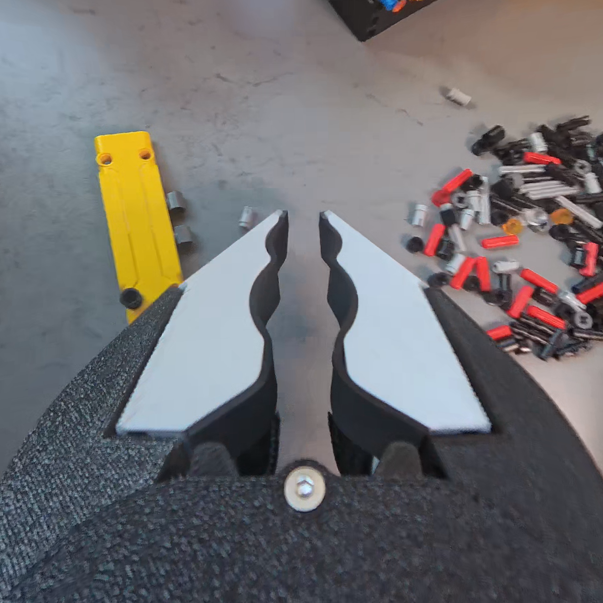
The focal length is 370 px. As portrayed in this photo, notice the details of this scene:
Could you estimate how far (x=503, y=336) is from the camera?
165 millimetres

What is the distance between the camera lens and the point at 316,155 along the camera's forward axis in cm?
17.0

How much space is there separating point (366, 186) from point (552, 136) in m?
0.095

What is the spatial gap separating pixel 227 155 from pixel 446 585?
168 millimetres

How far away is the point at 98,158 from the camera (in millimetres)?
155

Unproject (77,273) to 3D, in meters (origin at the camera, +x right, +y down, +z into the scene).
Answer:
(-0.100, -0.014, 0.166)

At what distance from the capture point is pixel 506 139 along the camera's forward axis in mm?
172

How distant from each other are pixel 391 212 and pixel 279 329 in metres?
0.076

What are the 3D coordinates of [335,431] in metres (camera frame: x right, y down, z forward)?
(0.015, 0.053, 0.166)

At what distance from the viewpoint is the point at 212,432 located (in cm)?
6.8

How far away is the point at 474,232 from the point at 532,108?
0.244 feet

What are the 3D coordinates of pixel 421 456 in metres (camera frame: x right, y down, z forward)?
(0.021, 0.026, 0.067)

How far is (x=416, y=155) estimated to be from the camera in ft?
0.561

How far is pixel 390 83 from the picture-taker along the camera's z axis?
172 mm

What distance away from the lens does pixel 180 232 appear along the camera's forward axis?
0.159 m

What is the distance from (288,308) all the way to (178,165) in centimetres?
8.6

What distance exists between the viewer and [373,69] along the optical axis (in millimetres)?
172
